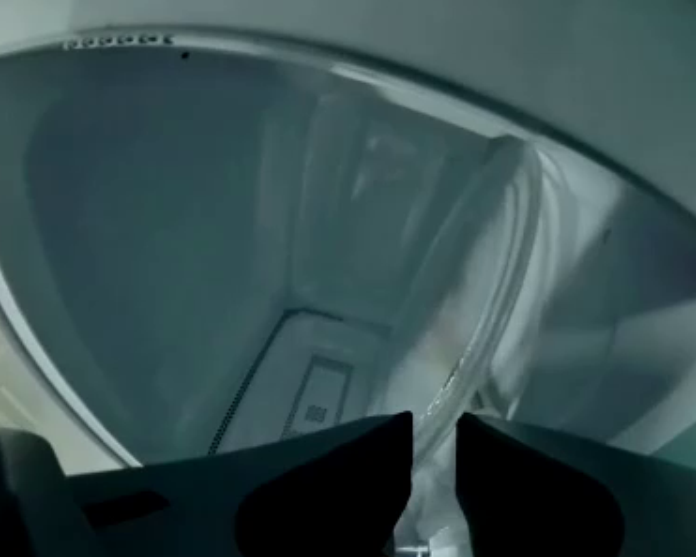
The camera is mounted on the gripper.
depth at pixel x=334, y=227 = 33.0 cm
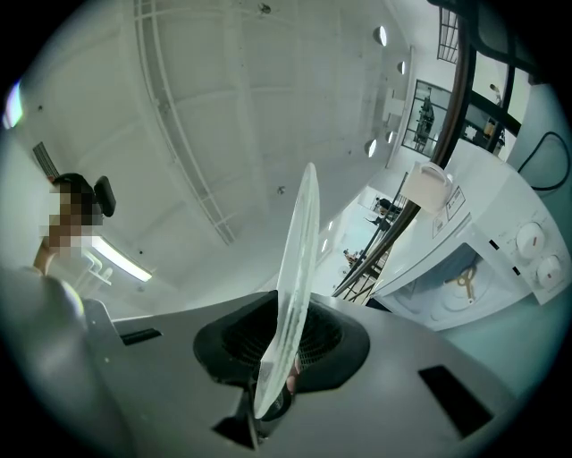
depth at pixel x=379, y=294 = 31.9 cm
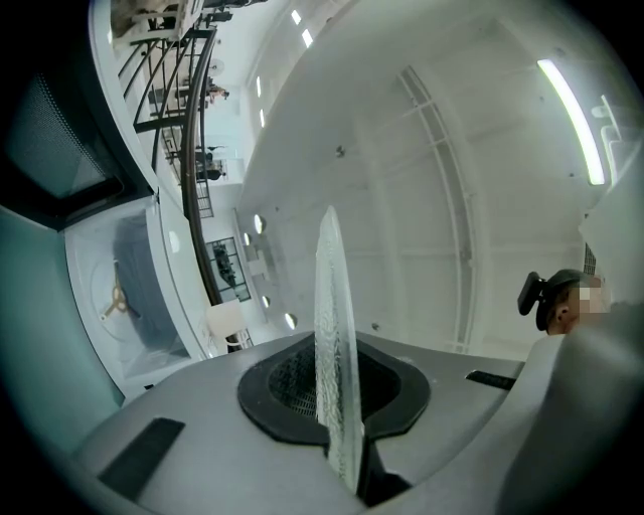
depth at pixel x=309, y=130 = 245.9 cm
